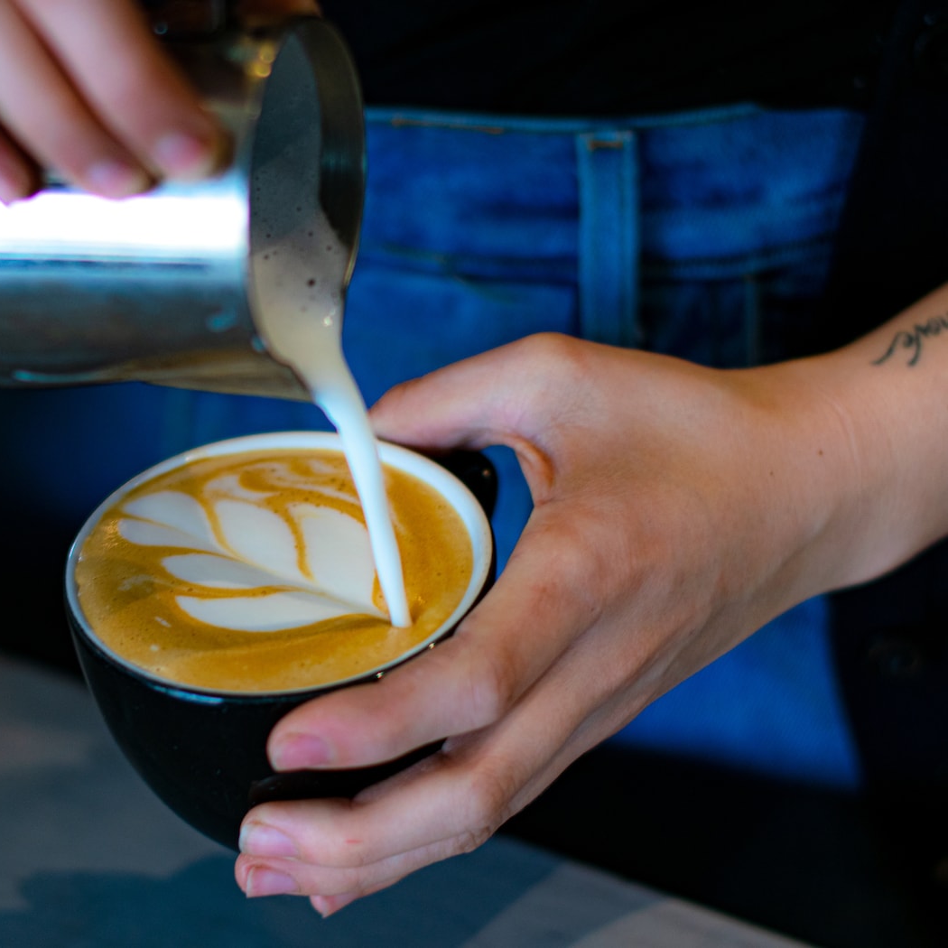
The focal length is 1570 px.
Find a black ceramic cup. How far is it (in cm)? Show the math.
Pixel: (240, 723)
Edges: (142, 776), (476, 454)
Span in the image = √((476 − 142)² + (776 − 454)²) = 464 px
Physical span ≈ 9.8 cm
Distance = focal length × physical span / span in the image = 1570 × 9.8 / 464 = 33.2 cm
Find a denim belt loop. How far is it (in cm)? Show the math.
Pixel: (608, 237)
Edges: (608, 130), (610, 343)
Span in the image = √((610 − 608)² + (343 − 130)²) = 213 px
Physical span ≈ 6.0 cm
Distance = focal length × physical span / span in the image = 1570 × 6.0 / 213 = 44.2 cm
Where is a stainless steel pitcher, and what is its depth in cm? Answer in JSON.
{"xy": [62, 242], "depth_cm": 30.3}
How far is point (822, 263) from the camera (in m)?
0.46
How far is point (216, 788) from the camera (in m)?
0.34
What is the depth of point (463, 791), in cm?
33.3
